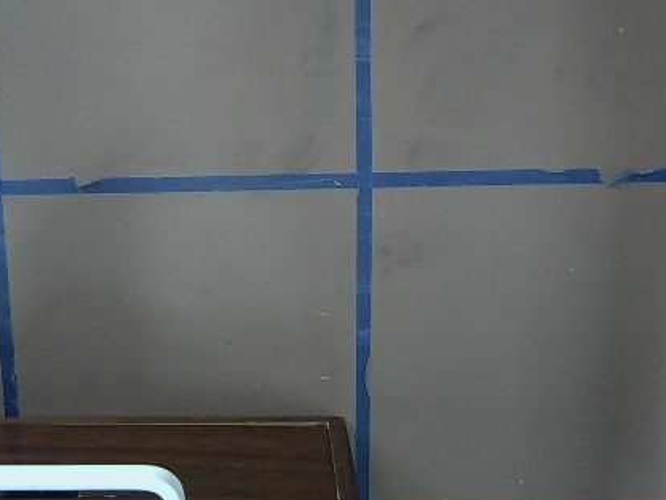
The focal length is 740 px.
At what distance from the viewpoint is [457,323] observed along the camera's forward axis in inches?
19.72

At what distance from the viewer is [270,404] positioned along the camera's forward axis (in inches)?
19.91

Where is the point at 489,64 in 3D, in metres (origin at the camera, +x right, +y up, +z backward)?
(0.099, 0.117, -0.473)

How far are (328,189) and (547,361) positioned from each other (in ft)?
0.621

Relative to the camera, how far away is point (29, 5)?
1.489ft

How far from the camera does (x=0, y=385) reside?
0.496 metres

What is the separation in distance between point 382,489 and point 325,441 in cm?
8.1

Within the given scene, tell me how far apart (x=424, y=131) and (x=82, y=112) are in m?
0.220

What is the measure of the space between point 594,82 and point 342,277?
7.98 inches

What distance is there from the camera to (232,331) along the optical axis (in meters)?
0.496

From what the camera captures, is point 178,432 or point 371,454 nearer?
point 178,432

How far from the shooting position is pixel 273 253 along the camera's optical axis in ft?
1.601

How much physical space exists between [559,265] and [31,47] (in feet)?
1.214

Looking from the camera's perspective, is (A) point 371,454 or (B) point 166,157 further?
(A) point 371,454

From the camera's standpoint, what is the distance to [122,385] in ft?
1.638

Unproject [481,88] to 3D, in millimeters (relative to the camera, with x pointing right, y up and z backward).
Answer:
(94, 103, -475)

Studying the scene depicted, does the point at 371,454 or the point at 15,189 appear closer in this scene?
the point at 15,189

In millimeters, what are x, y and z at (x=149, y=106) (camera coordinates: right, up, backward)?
(-118, 92, -468)

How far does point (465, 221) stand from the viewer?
490mm

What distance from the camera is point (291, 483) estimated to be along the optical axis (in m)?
0.410

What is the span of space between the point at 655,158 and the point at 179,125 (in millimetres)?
307
